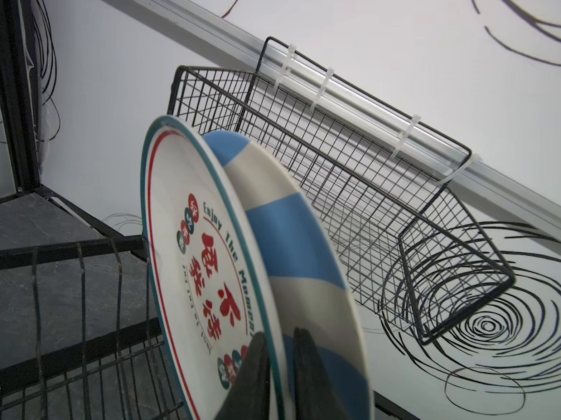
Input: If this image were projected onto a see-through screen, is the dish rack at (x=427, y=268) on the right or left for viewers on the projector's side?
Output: Right
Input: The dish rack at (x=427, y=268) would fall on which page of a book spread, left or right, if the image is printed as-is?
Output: Right
